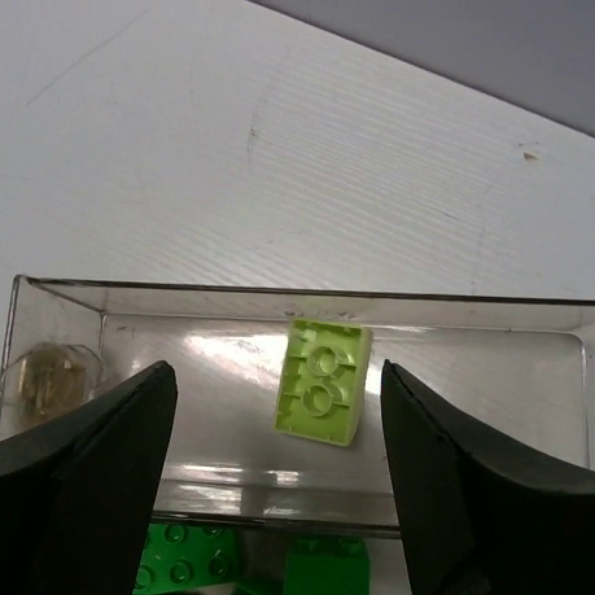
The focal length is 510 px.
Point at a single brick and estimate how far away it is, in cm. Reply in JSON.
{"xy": [324, 384], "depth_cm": 20.4}
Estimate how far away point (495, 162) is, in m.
0.241
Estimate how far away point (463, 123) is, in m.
0.245
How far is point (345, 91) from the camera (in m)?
0.251
